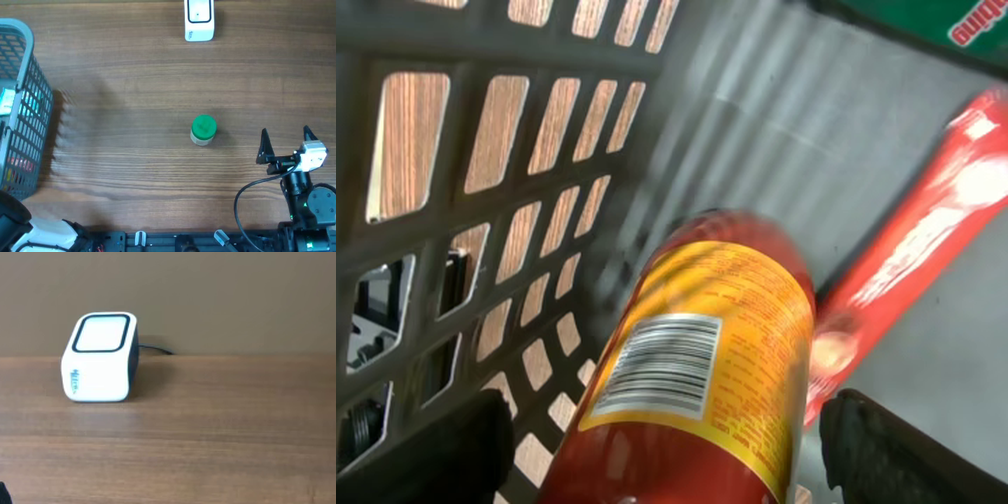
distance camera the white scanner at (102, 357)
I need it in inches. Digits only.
19.9
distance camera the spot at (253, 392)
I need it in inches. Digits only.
20.3
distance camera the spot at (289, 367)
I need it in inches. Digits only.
22.5
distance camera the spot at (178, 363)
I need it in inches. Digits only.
24.2
